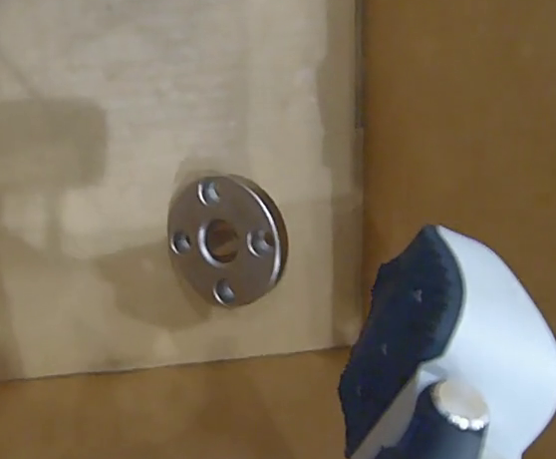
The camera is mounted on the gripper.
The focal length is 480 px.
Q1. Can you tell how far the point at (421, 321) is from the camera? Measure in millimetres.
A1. Close to 92mm.

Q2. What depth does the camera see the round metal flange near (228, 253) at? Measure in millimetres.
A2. Looks like 213mm.

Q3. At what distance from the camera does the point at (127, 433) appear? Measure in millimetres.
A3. Roughly 191mm from the viewpoint.

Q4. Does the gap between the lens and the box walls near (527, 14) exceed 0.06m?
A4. yes

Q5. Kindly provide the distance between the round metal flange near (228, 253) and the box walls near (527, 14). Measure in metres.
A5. 0.13m or so.

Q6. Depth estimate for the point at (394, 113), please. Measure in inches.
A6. Estimated at 8in.

